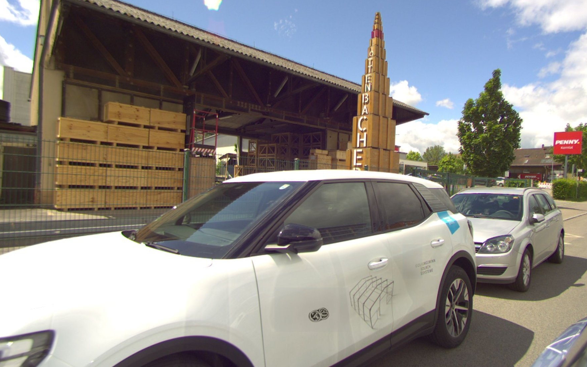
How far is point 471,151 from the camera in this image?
23.6 meters

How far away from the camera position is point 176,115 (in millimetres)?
12619

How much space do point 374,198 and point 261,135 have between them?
26189mm

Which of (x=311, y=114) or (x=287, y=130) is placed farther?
(x=287, y=130)

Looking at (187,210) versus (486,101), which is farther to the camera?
(486,101)

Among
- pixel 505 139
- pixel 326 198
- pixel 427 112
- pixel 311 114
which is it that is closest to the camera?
pixel 326 198

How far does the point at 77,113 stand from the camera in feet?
37.1

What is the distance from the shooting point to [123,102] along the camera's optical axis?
12185 millimetres

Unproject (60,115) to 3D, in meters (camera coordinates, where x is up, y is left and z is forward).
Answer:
(2.02, 7.25, 10.25)

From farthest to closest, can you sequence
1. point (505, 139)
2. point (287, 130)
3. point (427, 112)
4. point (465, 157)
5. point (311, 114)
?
point (287, 130), point (465, 157), point (505, 139), point (427, 112), point (311, 114)

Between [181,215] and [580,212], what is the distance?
2267 cm

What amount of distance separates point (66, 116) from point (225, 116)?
553 inches

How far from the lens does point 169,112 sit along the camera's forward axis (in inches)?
490

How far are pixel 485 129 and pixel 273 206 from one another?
25012mm

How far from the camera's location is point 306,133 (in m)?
25.5

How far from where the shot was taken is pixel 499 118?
23881mm

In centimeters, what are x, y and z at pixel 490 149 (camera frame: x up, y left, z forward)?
(218, -1331, 2236)

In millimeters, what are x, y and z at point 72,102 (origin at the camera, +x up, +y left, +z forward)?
(2634, 7517, 11195)

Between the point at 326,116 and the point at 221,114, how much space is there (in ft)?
20.8

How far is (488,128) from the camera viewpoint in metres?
22.4

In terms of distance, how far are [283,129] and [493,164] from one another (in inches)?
625

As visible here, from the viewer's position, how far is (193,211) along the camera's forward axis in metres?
2.76
